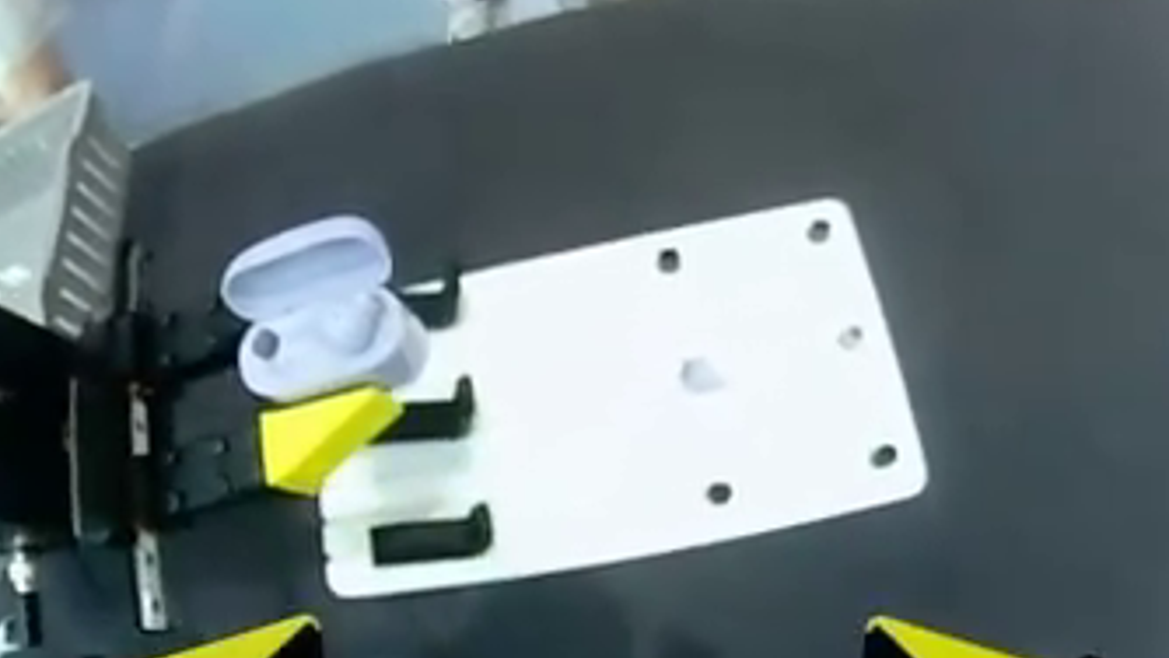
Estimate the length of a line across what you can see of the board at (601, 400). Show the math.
Physical size ≈ 15.9 cm
Edges: (572, 251), (633, 557)
Apparent size = √((633 - 572)² + (557 - 251)²) = 312 px
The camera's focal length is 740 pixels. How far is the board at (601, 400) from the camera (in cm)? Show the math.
Distance = focal length · physical size / apparent size = 740 · 15.9 / 312 = 37.7 cm
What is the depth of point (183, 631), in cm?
34.5
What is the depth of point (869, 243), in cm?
37.4
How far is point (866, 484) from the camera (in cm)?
33.3
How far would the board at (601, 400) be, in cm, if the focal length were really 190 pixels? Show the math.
Distance = focal length · physical size / apparent size = 190 · 15.9 / 312 = 9.7 cm
